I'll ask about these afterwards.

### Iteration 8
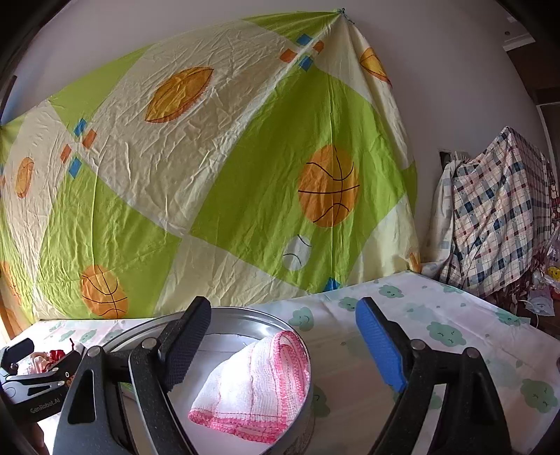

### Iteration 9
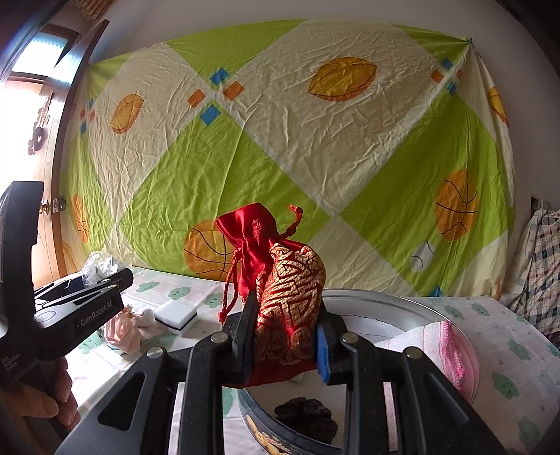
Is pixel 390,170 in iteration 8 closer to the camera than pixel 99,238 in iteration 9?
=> yes
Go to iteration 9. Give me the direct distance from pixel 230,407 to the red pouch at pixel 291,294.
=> about 17.0 centimeters
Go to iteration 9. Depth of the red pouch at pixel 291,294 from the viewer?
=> about 9.4 centimeters
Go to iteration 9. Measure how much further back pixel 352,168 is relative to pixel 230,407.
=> about 20.4 centimeters
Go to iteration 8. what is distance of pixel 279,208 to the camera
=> about 41.1 centimeters
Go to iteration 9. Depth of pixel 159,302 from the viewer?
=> about 36.3 centimeters
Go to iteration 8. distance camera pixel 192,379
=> about 21.6 centimeters
